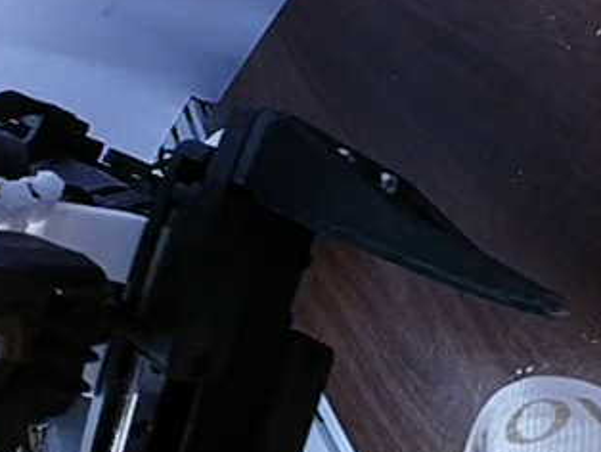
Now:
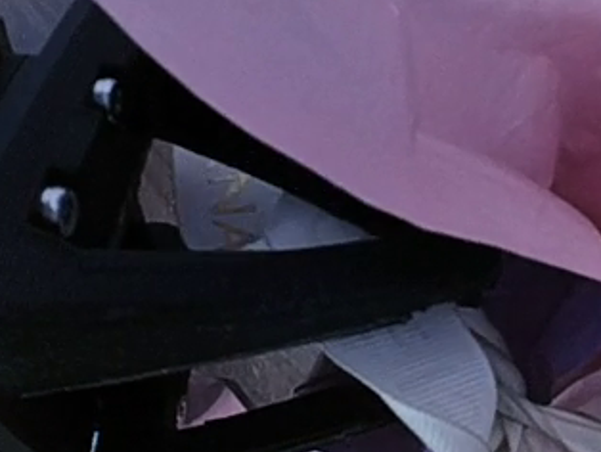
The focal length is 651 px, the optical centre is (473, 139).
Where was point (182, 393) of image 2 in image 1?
on the gripper
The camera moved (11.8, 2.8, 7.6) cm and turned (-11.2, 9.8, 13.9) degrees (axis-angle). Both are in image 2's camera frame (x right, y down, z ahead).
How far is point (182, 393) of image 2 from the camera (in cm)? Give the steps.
Match in image 1: it moves with the camera, so can't triangulate
Estimated depth: about 11.1 cm
